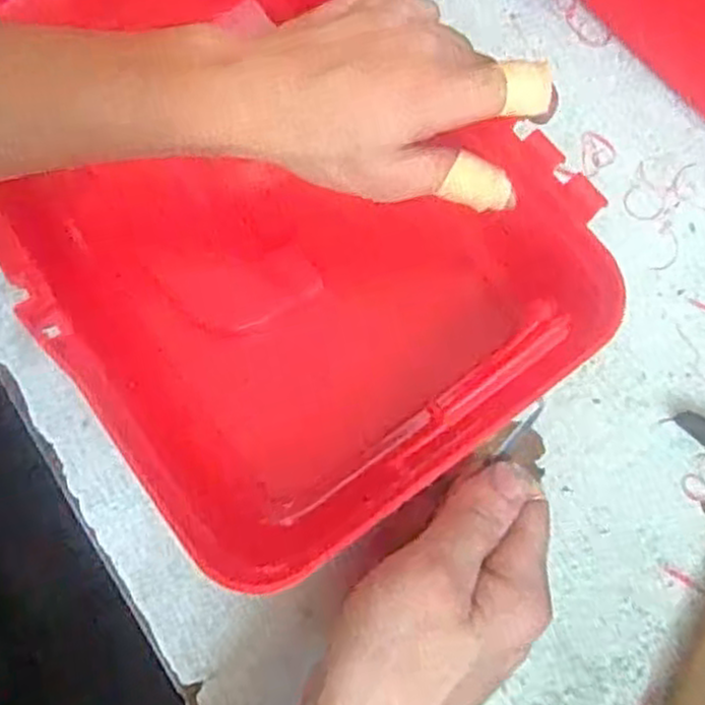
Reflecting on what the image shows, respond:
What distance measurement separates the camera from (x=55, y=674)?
42.9 cm

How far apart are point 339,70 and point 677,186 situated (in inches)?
8.19

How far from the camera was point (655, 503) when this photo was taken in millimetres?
358

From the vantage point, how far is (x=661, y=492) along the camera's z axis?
0.359 m

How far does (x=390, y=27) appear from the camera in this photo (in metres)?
0.287

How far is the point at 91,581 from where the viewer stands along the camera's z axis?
0.462 meters

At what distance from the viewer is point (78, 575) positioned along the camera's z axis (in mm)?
461

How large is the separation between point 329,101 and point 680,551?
0.253 metres

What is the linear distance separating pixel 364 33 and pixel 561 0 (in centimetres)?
18.4

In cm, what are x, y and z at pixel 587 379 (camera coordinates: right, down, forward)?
(11.4, 0.9, 36.6)

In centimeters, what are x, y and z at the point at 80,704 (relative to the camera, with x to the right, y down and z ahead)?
(-13.8, 17.2, 42.3)

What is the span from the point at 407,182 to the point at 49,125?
0.145 m

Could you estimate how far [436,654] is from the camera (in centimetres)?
26.4

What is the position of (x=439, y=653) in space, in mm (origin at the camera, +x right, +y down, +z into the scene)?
(29, 94, 264)

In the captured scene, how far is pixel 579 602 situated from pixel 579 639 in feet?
0.047

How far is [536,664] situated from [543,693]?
11mm

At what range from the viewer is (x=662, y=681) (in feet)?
1.124

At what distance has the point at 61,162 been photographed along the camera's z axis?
296mm
